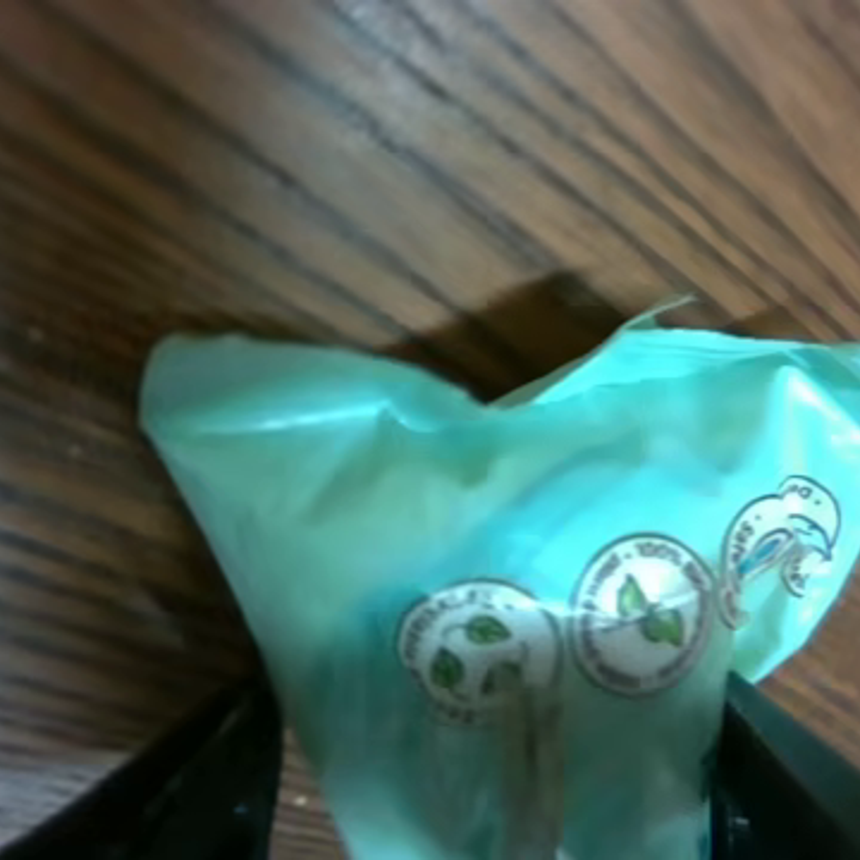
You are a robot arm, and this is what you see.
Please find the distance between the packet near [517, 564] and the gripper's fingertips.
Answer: about 1.2 in
